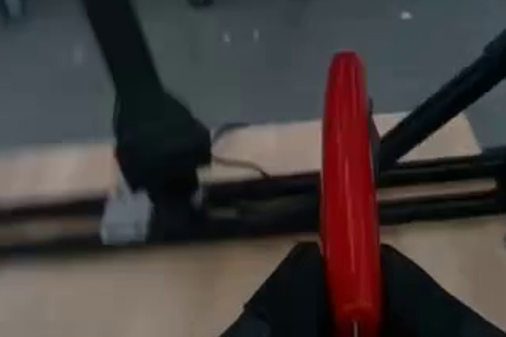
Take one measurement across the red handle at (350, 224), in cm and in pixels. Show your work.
True size ≈ 1.1 cm
Edge pixels: (321, 225), (377, 224)
Size in pixels = √((377 − 321)² + (225 − 224)²) = 56 px
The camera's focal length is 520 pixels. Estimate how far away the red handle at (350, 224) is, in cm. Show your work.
Distance = focal length × true size ÷ size in pixels = 520 × 1.1 ÷ 56 = 10.2 cm
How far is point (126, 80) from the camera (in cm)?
45.3
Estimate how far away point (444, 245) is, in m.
0.531
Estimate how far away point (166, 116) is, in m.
0.466
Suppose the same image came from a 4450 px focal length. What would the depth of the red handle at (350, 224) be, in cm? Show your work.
Distance = focal length × true size ÷ size in pixels = 4450 × 1.1 ÷ 56 = 87.4 cm
